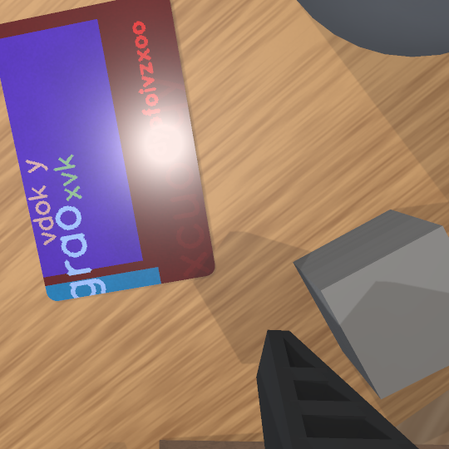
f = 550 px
Is the block at pixel (386, 298) to your left, gripper-wise? True or false? Answer: false
How much reach is still needed along the approach axis to get level with the card at pixel (105, 147)? Answer: 0.07 m
Relative to the gripper, how far over to the left or right is point (93, 421)? Answer: 0.01 m left
How far forward is the block at pixel (386, 298), measured from the fingertips along where the gripper points? Answer: 0.02 m
Under 0.04 m from my fingertips to point (115, 26)? True or false? Answer: false
How far ahead, along the approach direction, is point (93, 421) from the gripper fingers? Answer: 0.02 m
